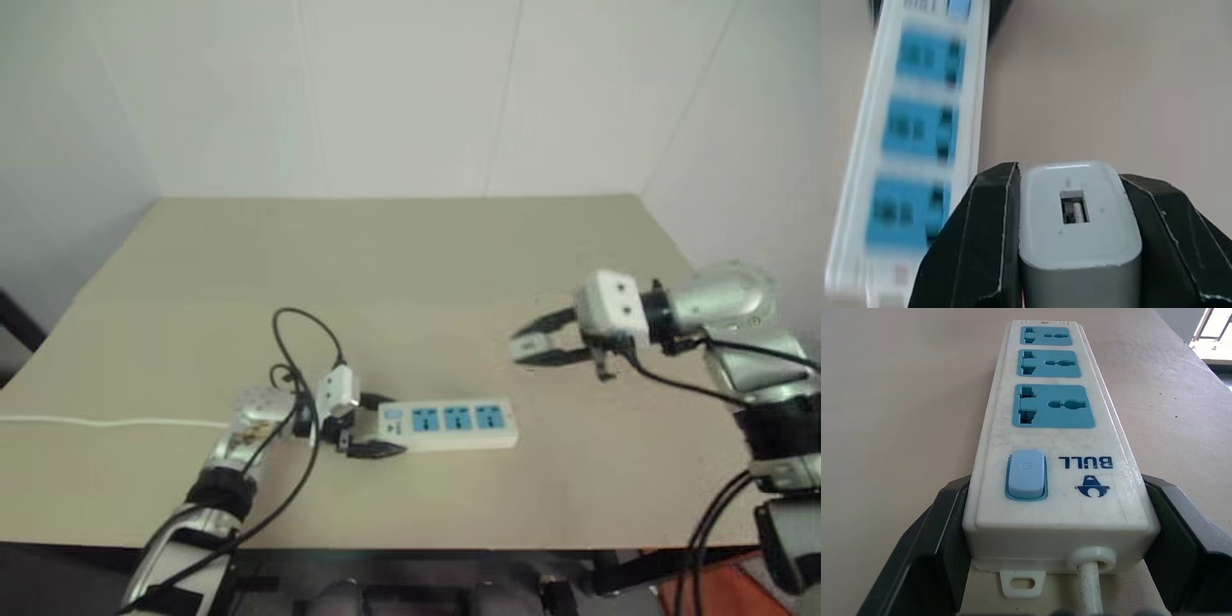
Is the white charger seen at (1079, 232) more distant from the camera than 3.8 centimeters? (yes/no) Yes.
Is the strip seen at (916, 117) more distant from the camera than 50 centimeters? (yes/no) No.
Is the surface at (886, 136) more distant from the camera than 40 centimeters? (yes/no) No.
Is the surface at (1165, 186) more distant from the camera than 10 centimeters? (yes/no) No.
